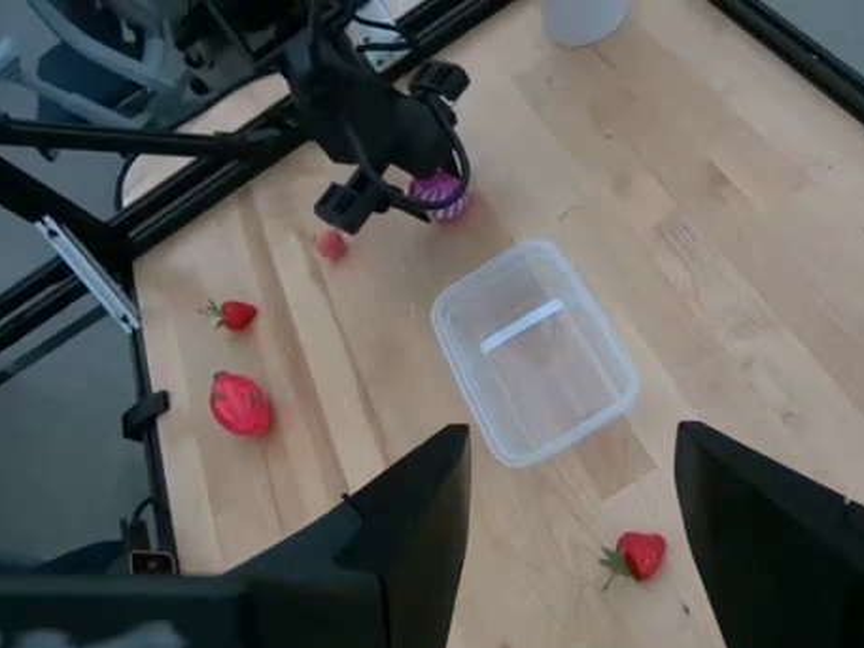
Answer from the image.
**what move, relative to the hand itself, reaches the small red strawberry at x=634, y=560
Use a full sentence.**
I can touch the small red strawberry at x=634, y=560 with my fingertips by moving 7.2 cm right, 22.5 cm down and 23.8 cm forward.

